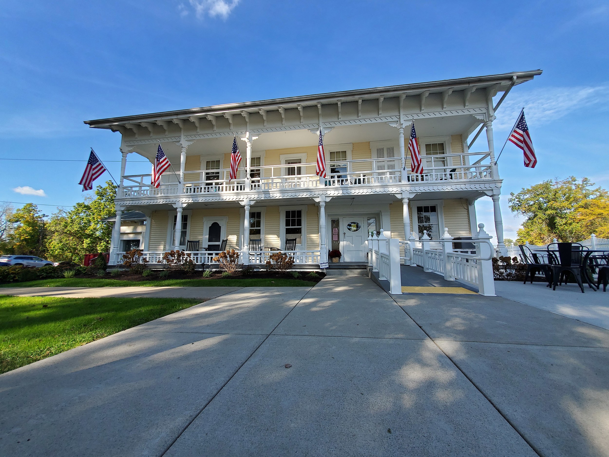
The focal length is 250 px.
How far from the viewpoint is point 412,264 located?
10328 millimetres

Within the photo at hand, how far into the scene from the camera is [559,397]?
1853 mm

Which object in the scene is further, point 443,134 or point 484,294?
point 443,134

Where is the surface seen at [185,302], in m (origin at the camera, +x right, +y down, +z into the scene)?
(-2.57, 1.60, 5.43)

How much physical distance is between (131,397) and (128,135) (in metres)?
15.7

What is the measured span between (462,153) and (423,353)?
11.5 metres

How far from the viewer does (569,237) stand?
95.3 ft

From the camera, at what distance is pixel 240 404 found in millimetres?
1798

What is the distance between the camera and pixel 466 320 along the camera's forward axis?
3750mm

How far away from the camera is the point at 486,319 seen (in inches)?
148

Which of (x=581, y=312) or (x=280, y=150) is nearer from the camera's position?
(x=581, y=312)

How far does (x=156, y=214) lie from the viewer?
14914 millimetres

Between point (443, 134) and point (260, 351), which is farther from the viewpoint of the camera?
point (443, 134)

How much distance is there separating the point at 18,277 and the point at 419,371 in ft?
54.6

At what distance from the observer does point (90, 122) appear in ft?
42.5

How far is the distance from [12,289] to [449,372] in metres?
12.9

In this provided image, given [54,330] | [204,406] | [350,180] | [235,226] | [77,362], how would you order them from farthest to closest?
[235,226] > [350,180] > [54,330] > [77,362] > [204,406]

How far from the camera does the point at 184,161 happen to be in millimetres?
12906

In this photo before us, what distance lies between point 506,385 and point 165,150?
16.9 m

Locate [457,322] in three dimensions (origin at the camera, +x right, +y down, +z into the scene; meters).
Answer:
(2.22, 1.36, 3.65)

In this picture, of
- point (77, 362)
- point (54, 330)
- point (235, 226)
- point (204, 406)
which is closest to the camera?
point (204, 406)

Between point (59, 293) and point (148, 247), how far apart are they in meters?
7.63

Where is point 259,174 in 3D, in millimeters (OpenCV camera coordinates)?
(-2559, -3060, 14141)
